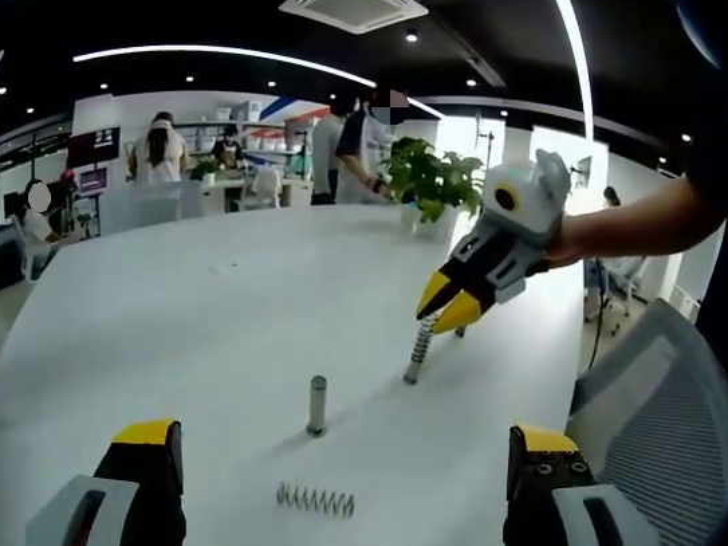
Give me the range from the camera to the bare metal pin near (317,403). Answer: 189 millimetres
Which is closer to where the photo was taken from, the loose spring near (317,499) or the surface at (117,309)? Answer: the loose spring near (317,499)
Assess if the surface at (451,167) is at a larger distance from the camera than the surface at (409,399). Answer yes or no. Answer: yes
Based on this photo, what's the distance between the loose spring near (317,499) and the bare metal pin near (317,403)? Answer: 73 millimetres
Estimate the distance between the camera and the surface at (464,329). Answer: 376 millimetres
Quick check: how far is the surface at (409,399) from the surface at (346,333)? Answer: 128 millimetres
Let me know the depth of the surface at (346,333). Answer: 353 millimetres
